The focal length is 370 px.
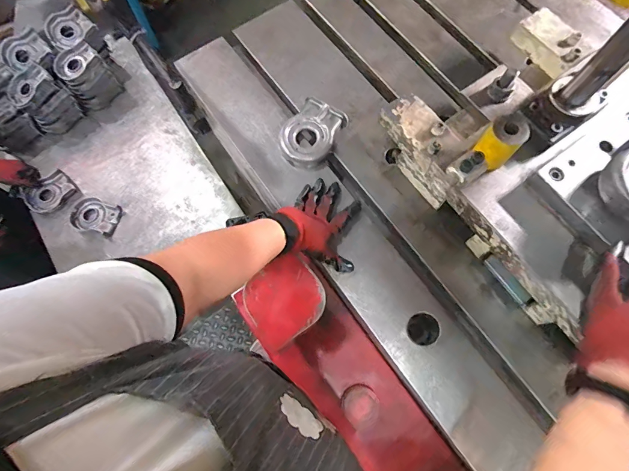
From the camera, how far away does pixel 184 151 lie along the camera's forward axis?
1.100 m

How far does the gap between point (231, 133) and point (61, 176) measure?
0.662 metres

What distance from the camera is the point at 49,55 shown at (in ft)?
3.510

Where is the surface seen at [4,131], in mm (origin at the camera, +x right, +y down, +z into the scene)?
(-883, -295, 1044)

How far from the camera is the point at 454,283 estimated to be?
0.596m

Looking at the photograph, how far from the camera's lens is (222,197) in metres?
1.071

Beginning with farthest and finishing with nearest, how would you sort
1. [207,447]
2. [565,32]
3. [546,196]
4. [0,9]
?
[0,9], [565,32], [546,196], [207,447]

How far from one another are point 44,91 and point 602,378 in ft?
4.441

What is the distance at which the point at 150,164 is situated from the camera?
1.113 m

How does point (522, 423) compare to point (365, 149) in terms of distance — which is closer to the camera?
point (522, 423)

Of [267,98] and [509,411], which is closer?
[509,411]

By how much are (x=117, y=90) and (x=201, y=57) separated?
0.575 metres

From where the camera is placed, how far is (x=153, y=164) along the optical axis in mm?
1109

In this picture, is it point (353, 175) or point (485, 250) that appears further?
point (353, 175)

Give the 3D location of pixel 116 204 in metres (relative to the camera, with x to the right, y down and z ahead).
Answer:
(-0.580, -0.091, 1.072)

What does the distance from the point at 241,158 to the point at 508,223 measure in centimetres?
48.8

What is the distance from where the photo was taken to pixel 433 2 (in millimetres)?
775

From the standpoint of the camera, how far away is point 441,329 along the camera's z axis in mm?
584

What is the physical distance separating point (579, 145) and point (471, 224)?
0.192 meters

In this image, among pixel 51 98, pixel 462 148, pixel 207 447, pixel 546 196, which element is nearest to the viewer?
pixel 207 447

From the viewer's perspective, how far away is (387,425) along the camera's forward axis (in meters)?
0.581

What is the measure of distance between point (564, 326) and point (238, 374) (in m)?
0.475

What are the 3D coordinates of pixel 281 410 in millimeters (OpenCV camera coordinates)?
(-27, 143, 299)
